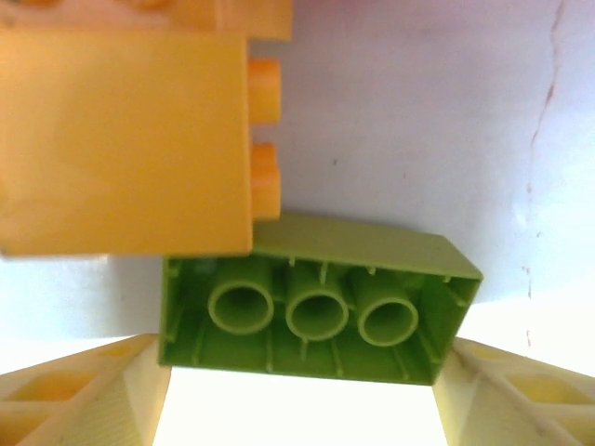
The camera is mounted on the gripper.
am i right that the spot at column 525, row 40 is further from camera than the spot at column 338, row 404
no
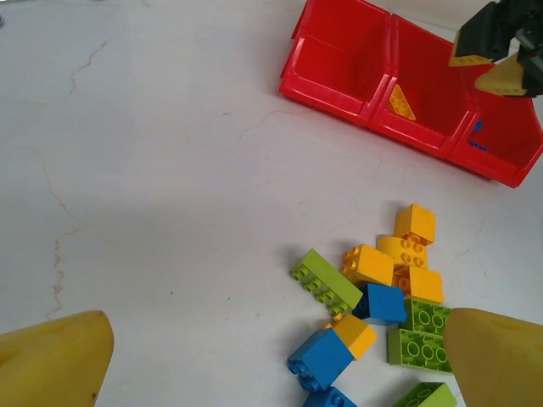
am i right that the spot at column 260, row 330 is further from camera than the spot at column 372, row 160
no
